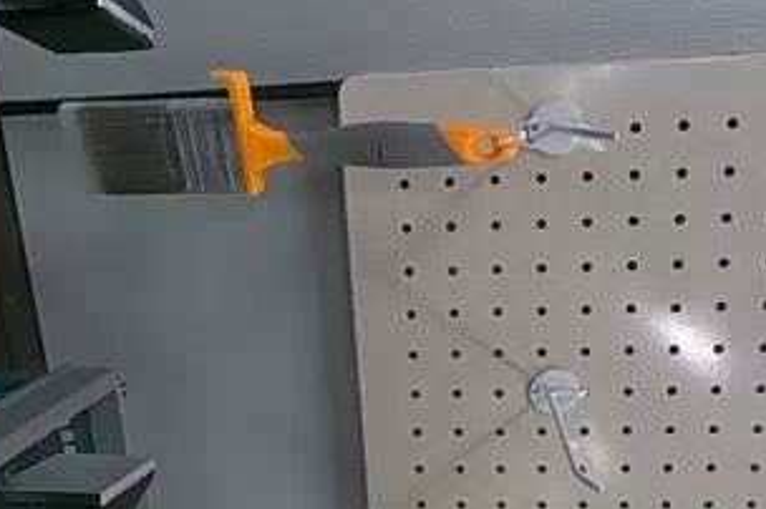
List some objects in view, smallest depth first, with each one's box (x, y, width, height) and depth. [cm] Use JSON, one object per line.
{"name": "white pegboard hook", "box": [519, 98, 98, 58], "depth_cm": 31.9}
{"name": "white pegboard hook", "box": [527, 370, 75, 124], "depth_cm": 36.5}

